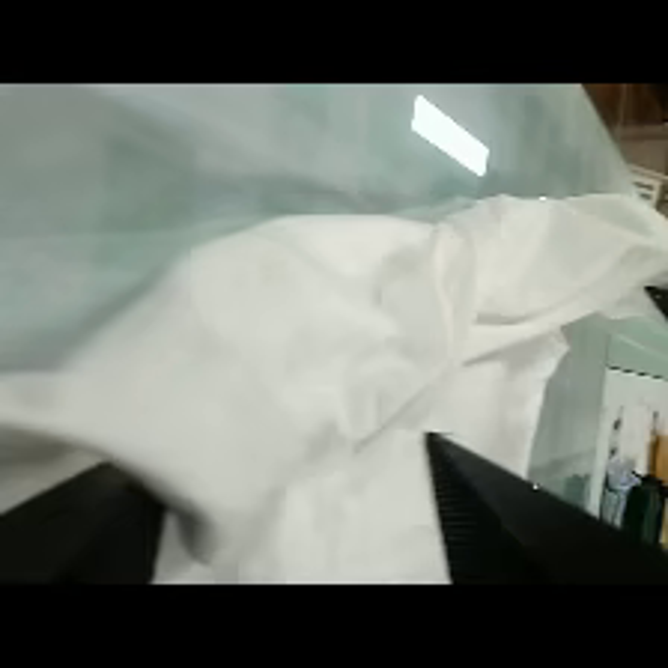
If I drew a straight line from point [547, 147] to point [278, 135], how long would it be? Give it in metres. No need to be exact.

My estimate is 0.39 metres.

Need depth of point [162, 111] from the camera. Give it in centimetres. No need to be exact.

The camera is 24 centimetres from point [162, 111].

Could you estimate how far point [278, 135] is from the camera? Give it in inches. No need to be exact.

Point [278, 135] sits about 12 inches away.

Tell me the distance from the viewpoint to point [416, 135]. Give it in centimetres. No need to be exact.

About 40 centimetres.

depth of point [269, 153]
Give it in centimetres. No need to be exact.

29 centimetres, roughly.

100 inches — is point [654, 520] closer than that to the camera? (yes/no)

Yes

